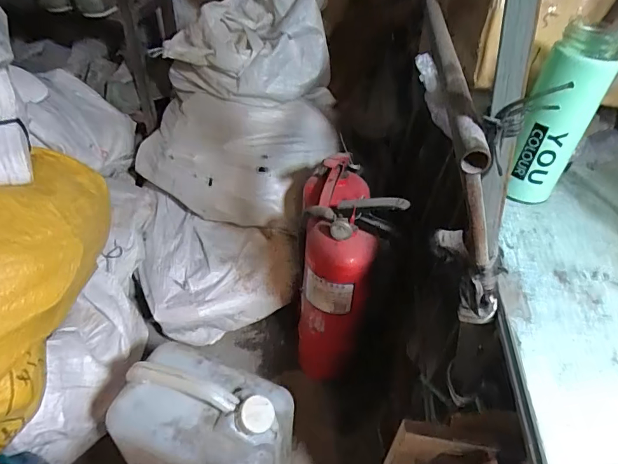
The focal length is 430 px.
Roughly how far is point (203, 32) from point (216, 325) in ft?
1.97

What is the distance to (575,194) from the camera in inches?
20.07

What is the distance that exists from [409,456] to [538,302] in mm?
240

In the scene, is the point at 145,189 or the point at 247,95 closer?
the point at 247,95

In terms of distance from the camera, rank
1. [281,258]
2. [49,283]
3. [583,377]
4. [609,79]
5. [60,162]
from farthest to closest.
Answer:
[281,258]
[60,162]
[49,283]
[609,79]
[583,377]

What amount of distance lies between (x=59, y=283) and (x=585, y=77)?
630 millimetres

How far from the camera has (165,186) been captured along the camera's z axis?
0.95 metres

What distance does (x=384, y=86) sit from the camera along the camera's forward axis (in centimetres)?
96.0

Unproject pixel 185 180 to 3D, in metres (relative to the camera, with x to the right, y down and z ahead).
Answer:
(-0.264, -0.110, 0.918)

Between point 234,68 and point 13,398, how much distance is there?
64.4 cm

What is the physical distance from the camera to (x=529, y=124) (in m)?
0.43

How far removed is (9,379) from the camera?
0.52m

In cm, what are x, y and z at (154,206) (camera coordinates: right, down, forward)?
(-35.9, -5.9, 100.2)

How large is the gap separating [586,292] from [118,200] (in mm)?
899

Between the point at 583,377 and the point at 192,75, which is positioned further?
the point at 192,75

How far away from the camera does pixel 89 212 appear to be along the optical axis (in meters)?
0.65

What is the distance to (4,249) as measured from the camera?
1.668ft

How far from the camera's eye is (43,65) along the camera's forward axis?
3.716 ft

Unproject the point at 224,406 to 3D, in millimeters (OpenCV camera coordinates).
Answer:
(-108, 222, 550)

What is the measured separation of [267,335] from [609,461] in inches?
30.78

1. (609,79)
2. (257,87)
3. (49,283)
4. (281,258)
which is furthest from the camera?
(281,258)

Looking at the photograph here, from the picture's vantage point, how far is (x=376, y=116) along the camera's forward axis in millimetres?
1054
